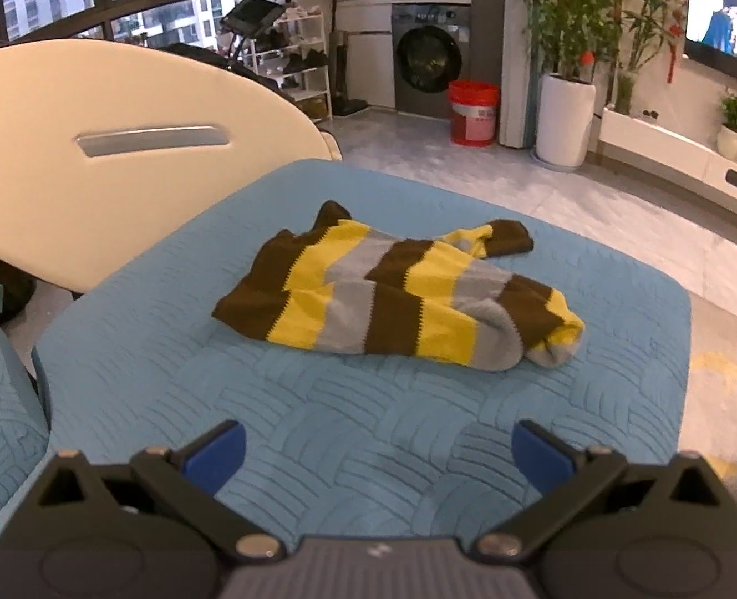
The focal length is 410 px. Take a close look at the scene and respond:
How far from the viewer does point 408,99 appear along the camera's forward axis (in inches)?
99.32

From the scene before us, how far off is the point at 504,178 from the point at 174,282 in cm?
174.0

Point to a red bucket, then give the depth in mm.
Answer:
[473, 113], 2053 mm

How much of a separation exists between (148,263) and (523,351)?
0.63 meters

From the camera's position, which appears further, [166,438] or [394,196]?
[394,196]

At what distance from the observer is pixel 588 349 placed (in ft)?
1.68

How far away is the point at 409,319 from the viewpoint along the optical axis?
51.3cm

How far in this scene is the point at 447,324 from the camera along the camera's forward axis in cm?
50.1

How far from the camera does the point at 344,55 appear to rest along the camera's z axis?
2558 millimetres

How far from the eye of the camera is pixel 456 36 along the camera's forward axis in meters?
2.06

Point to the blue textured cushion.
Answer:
(164, 360)

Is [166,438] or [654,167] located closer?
[166,438]

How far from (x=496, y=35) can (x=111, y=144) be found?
202.6 centimetres

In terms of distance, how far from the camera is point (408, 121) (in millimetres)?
2594

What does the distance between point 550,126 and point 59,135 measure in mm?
2045

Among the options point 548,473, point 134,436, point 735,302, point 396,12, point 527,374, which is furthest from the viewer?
point 396,12

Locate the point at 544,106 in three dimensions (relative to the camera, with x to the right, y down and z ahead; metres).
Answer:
(0.883, -1.002, 1.814)

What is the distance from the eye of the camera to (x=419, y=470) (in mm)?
395

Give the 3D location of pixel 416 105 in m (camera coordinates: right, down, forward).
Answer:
(0.303, -1.288, 2.511)

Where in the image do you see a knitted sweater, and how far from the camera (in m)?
[397, 294], 0.530 m
